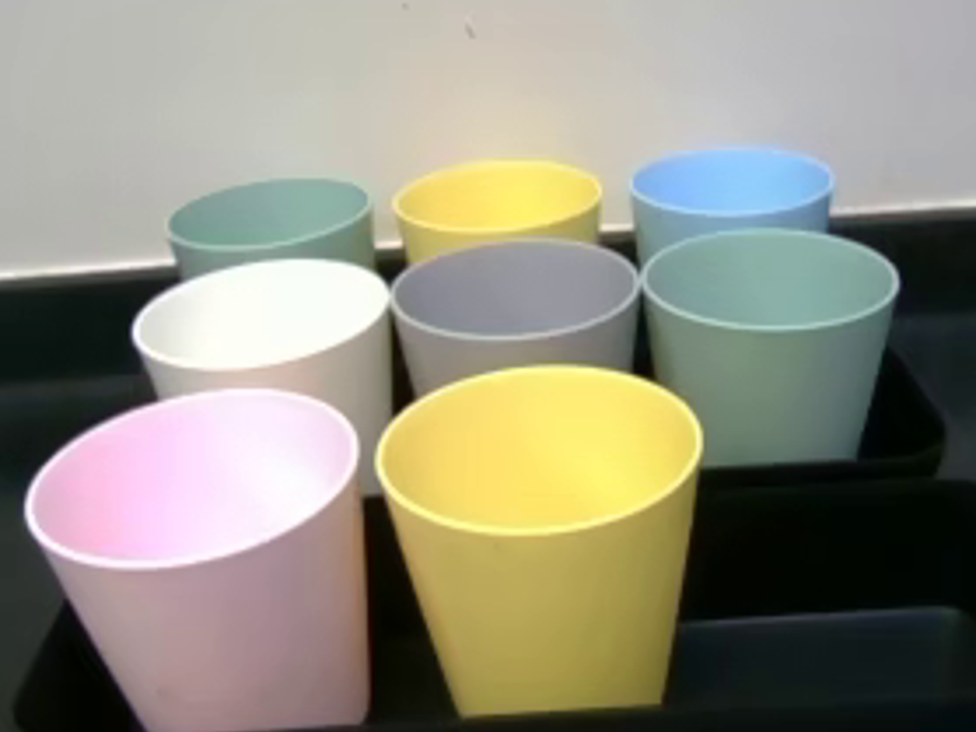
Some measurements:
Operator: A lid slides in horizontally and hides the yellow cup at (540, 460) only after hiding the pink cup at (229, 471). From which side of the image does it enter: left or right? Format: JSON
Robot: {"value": "left"}
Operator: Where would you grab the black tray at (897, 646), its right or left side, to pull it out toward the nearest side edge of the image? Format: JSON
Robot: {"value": "right"}
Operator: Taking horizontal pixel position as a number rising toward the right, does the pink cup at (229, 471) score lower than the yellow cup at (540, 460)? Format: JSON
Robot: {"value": "yes"}
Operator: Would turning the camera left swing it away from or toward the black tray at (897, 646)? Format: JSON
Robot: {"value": "away from"}
